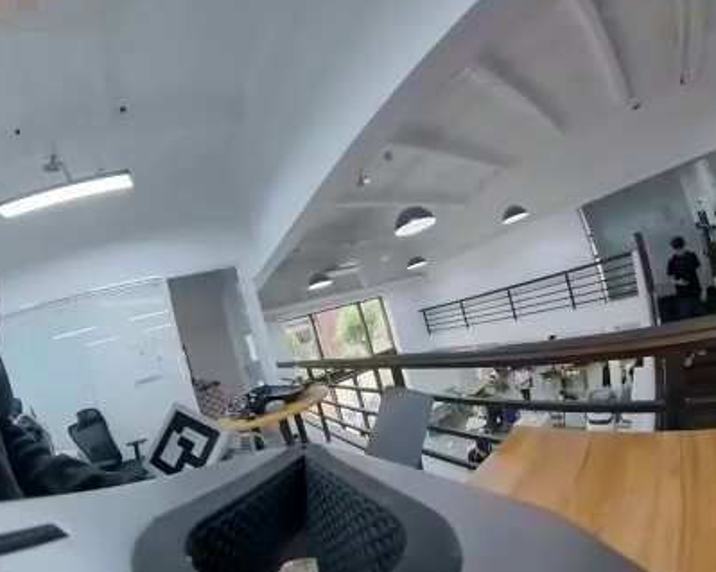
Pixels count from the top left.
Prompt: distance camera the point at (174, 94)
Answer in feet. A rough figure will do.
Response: 6

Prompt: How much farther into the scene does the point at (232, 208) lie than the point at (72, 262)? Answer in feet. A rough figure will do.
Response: 4

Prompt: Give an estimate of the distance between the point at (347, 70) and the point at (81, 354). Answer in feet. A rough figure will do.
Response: 11

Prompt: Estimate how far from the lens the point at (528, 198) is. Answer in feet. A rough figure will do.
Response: 19

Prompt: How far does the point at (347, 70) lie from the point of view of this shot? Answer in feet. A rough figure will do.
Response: 4

